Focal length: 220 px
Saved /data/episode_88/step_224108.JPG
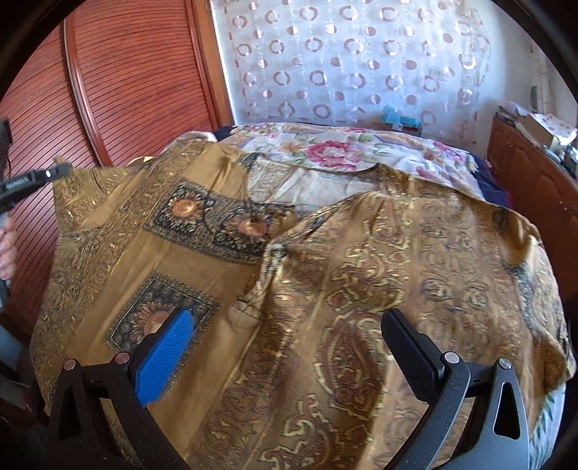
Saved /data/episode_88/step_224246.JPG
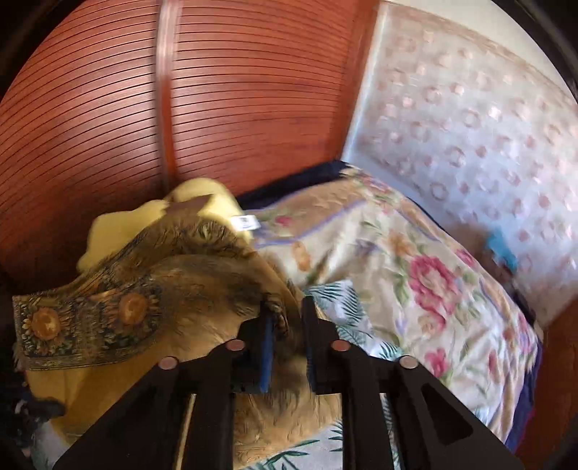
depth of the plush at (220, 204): 43.2 cm
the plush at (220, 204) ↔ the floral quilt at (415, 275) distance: 62.4 cm
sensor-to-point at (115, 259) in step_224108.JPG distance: 22.2 cm
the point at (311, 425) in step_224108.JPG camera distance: 10.7 cm
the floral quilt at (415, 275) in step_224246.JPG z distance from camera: 66.1 cm
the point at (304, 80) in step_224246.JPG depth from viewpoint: 56.9 cm
